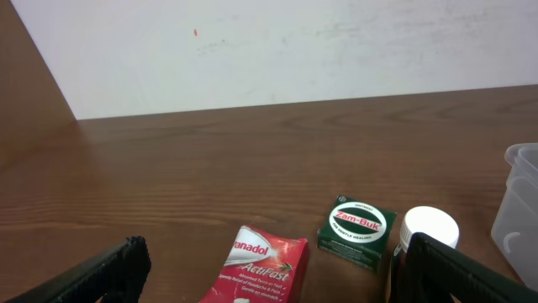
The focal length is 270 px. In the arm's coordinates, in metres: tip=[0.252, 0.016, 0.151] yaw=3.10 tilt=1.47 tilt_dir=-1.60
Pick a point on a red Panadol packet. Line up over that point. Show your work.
Red Panadol packet: pixel (262, 273)
Where the gripper would land: below the picture
Gap right in the picture ≈ -0.017 m
Gap up in the picture ≈ 0.077 m
Picture right, in the arm's axes = (cos(yaw), sin(yaw)) = (cos(3.10), sin(3.10)) = (-0.999, 0.042)
Picture up, in the arm's axes = (-sin(yaw), cos(yaw)) = (-0.042, -0.999)
Move = gap right * picture right + gap up * picture up = -0.017 * (-0.999, 0.042) + 0.077 * (-0.042, -0.999) = (0.014, -0.078) m
Target = tip + move = (0.252, 0.016) + (0.014, -0.078) = (0.266, -0.062) m
Length of the move = sqrt(0.014^2 + (-0.078)^2) = 0.079 m
Lined up to begin with (within 0.02 m)? 0.079 >= 0.02, so no
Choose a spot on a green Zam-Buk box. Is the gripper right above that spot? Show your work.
Green Zam-Buk box: pixel (354, 232)
Where the gripper would land: below the picture
Gap right in the picture ≈ 0.071 m
Gap up in the picture ≈ 0.122 m
Picture right, in the arm's axes = (cos(yaw), sin(yaw)) = (cos(3.10), sin(3.10)) = (-0.999, 0.042)
Picture up, in the arm's axes = (-sin(yaw), cos(yaw)) = (-0.042, -0.999)
Move = gap right * picture right + gap up * picture up = 0.071 * (-0.999, 0.042) + 0.122 * (-0.042, -0.999) = (-0.076, -0.119) m
Target = tip + move = (0.252, 0.016) + (-0.076, -0.119) = (0.176, -0.103) m
Length of the move = sqrt((-0.076)^2 + (-0.119)^2) = 0.141 m
Lined up (within 0.02 m)? 0.141 >= 0.02, so no
